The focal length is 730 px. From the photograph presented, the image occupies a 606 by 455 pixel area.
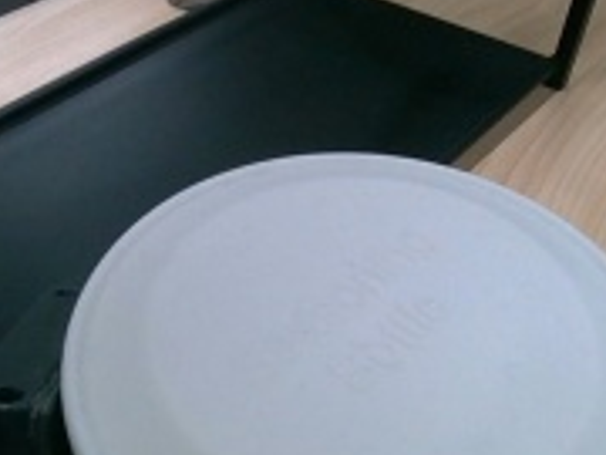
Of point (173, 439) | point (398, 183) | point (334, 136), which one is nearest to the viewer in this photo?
point (173, 439)

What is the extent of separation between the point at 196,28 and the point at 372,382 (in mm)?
478

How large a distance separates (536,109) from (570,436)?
0.429m

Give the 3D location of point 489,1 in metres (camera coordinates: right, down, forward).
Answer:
(0.142, -0.171, 0.580)

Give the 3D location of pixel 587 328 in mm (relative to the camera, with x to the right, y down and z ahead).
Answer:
(27, 10, 70)

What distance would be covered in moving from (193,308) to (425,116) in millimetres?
380

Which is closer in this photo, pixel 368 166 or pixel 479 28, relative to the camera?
pixel 368 166

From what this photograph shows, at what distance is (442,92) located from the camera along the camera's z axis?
17.87 inches

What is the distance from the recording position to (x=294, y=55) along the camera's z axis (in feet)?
1.587

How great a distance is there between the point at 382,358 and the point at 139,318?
2.3 cm

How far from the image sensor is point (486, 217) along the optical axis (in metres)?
0.080

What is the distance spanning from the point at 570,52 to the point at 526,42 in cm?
6.8

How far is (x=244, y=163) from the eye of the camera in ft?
1.293

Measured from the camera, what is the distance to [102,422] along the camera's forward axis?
61 mm

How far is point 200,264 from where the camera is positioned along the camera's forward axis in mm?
73

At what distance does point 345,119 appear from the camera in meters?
0.429

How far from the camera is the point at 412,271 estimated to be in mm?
73

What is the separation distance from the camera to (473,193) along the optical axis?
3.24 inches

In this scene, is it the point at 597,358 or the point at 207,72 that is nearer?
the point at 597,358

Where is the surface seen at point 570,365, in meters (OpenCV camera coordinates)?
(0.024, 0.013, 0.067)

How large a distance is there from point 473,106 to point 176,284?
1.295 feet

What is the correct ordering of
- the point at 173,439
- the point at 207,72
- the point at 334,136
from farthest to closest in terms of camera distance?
the point at 207,72, the point at 334,136, the point at 173,439

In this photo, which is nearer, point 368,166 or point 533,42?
point 368,166
